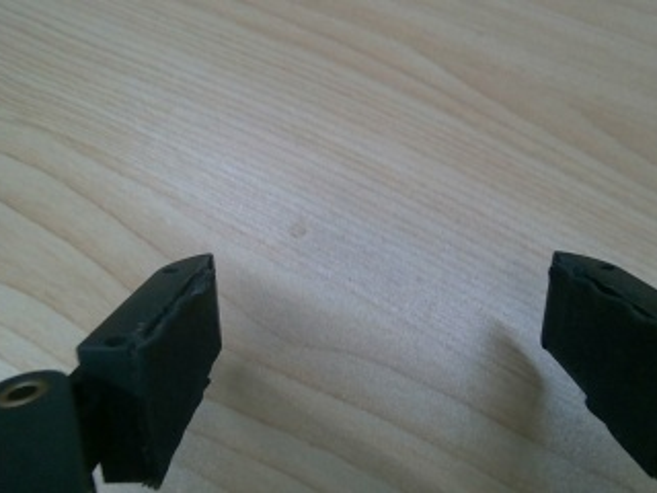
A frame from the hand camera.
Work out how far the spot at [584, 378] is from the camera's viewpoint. Roughly 7.9 centimeters from the viewpoint.
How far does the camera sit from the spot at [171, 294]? Looks like 7.5 centimeters.
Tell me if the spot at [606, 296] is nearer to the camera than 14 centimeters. Yes.
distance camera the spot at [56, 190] Close to 13.5 centimeters.
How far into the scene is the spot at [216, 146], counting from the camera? I'd estimate 14.2 centimeters.
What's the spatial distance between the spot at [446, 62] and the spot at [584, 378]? Roughly 12.0 centimeters.
